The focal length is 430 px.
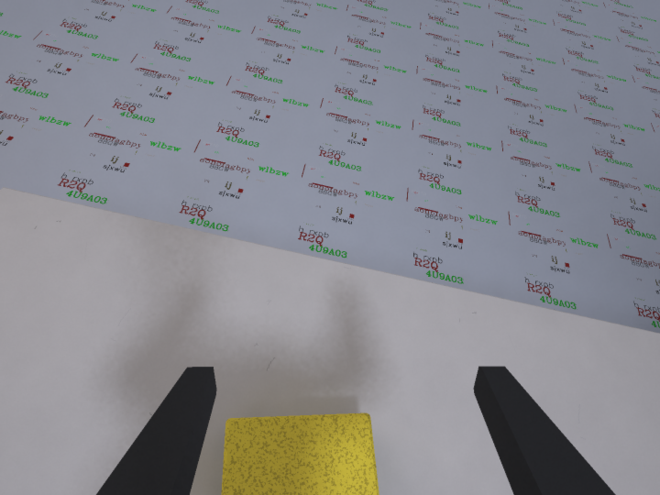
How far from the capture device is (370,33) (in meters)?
2.034

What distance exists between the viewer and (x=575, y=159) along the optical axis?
69.58 inches

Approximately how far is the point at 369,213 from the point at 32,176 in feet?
3.480

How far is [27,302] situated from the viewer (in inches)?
11.97

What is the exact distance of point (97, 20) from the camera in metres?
1.765

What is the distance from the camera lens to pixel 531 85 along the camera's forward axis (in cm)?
200.9

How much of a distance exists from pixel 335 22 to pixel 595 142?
1295 mm

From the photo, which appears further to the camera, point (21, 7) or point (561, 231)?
point (21, 7)

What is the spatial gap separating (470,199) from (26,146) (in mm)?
1503

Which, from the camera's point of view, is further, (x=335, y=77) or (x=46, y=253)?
(x=335, y=77)

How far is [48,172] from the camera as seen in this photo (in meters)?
1.327

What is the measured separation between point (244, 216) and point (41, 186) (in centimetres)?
61.3

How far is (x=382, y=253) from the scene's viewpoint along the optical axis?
4.464 ft

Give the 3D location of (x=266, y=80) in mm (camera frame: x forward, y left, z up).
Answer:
(1729, 258, 677)

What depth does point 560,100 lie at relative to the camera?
1981mm

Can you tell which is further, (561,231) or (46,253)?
(561,231)

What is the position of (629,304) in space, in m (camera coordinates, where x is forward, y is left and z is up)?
(1.405, -0.985, -0.189)
